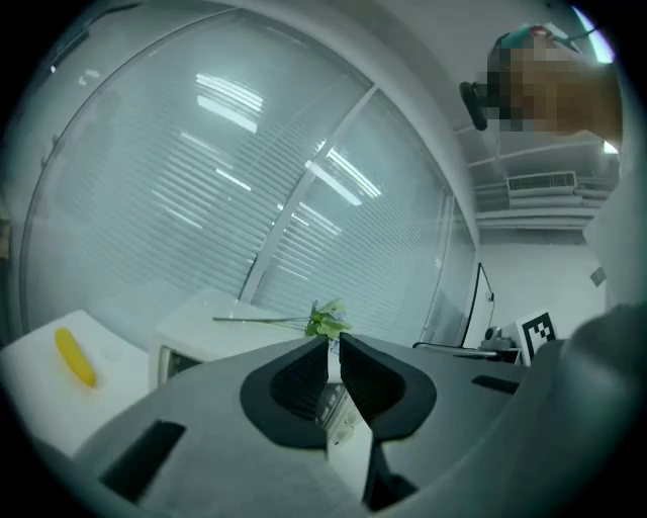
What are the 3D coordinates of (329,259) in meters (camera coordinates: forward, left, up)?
(0.544, -0.004, 0.001)

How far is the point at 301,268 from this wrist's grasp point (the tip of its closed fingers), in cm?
40.0

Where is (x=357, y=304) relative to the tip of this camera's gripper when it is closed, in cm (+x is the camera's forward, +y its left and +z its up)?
(51.1, -11.5, -13.2)

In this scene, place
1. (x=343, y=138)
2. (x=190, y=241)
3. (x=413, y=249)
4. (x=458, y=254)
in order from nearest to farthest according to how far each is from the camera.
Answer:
(x=190, y=241) < (x=343, y=138) < (x=413, y=249) < (x=458, y=254)

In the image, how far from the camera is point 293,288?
1.588ft

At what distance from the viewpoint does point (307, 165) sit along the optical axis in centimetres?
48.0

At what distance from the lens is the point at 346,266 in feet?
1.912

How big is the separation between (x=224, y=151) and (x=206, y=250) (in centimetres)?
30.3

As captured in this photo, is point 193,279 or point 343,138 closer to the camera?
point 193,279

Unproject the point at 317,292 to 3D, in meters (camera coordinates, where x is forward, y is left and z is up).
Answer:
(0.529, 0.035, -0.117)

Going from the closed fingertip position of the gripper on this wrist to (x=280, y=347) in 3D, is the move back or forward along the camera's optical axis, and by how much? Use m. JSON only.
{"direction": "back", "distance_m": 0.028}

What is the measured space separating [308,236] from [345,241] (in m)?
0.147

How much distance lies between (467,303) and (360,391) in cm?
235.6

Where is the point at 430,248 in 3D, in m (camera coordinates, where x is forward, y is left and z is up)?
(0.913, -0.686, 0.078)

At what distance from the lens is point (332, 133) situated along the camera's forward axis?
0.516 metres

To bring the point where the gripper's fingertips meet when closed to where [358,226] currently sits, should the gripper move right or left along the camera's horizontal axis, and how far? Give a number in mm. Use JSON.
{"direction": "right", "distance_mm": 115}

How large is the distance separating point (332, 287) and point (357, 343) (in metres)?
0.473

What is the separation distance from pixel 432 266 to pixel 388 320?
1.730ft

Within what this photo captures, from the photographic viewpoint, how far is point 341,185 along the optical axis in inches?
21.74

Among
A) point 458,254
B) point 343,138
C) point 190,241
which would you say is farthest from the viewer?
point 458,254

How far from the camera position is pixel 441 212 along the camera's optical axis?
3.283 ft

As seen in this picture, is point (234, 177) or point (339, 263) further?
point (339, 263)

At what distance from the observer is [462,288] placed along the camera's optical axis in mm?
1351

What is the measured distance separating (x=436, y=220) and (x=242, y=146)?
120.6 cm

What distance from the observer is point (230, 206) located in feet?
1.242

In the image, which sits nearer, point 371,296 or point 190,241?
point 190,241

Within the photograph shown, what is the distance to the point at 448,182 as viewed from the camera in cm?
107.1
